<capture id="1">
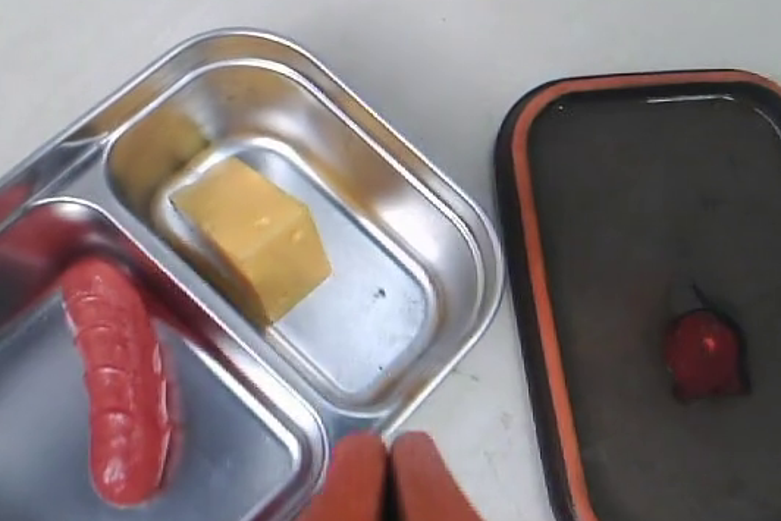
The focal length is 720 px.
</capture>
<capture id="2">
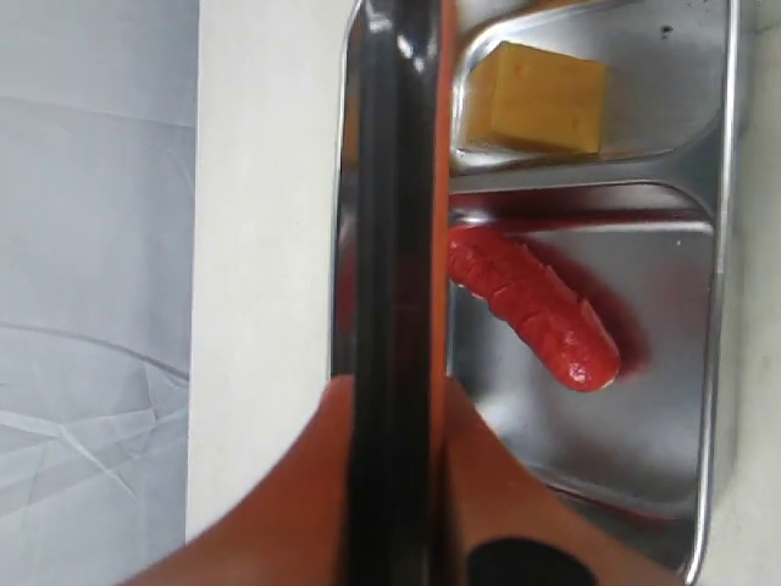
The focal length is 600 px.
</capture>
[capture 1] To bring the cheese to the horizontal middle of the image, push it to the right.
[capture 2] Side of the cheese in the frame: right.
